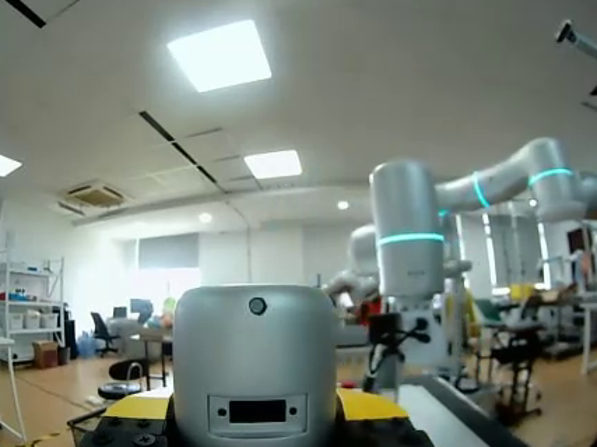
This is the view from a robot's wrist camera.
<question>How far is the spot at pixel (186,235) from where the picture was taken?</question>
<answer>522 centimetres</answer>
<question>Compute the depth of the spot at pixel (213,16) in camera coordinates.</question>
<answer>146 centimetres</answer>
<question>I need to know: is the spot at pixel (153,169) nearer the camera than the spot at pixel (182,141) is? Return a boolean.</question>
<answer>False</answer>
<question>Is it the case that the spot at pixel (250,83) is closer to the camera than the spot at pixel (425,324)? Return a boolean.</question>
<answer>False</answer>
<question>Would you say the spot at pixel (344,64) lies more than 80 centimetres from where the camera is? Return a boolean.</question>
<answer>True</answer>
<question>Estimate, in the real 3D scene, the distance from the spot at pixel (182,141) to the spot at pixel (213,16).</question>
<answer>160 centimetres</answer>
